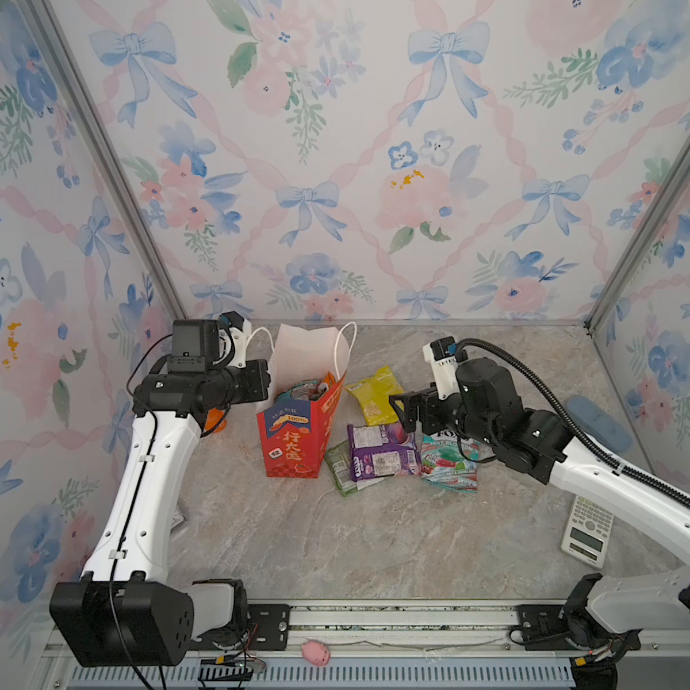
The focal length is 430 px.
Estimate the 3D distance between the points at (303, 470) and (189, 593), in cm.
38.3
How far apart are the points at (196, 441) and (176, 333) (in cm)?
15.1
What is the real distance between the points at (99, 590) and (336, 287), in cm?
90.6
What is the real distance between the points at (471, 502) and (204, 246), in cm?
87.8
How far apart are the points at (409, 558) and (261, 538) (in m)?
0.30
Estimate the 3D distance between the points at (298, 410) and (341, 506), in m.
0.26
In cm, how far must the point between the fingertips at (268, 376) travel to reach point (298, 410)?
8.2
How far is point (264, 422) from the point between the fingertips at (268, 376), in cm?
8.8
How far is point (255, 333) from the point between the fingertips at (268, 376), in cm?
9.8
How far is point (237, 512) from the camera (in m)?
0.89
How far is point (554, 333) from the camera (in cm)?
121.2
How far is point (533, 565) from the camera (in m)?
0.83
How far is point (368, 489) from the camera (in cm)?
92.1
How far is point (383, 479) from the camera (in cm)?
93.5
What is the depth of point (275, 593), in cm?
79.4
